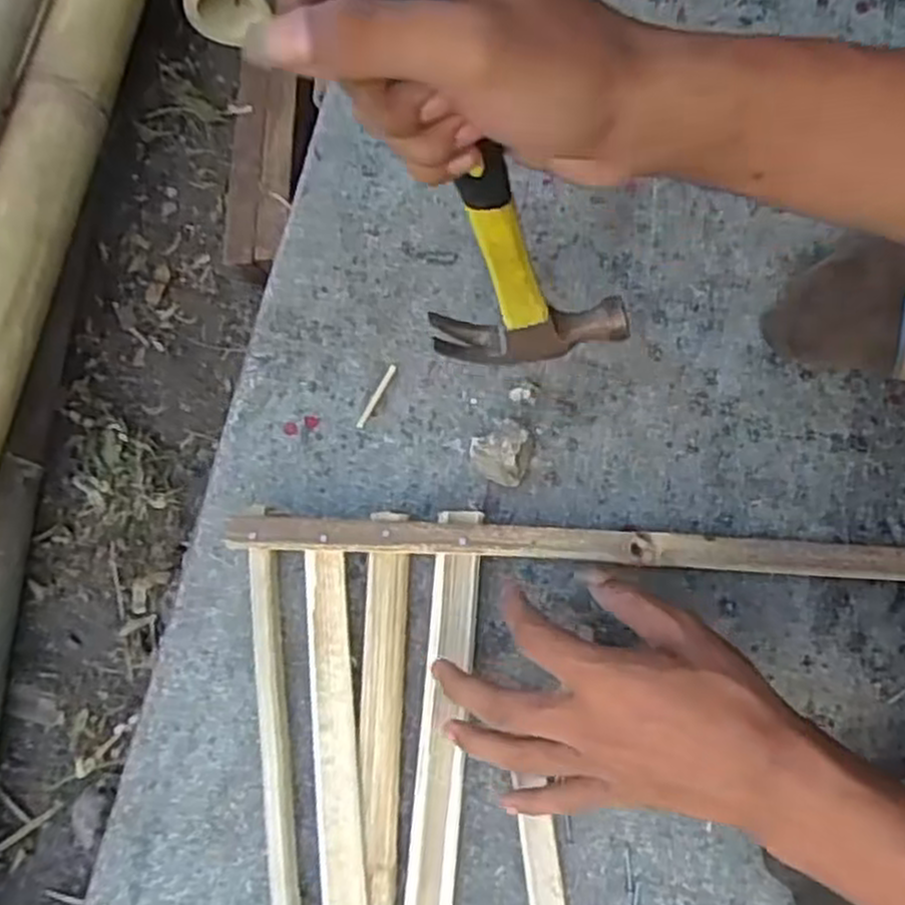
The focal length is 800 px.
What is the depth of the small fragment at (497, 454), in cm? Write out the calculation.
Endpoints: (507, 418), (507, 488)
Physical span ≈ 4.0 cm
Span in pixels = 488 − 418 = 70 px
Depth = focal length × physical span ÷ span in pixels = 800 × 4.0 ÷ 70 = 45.7 cm
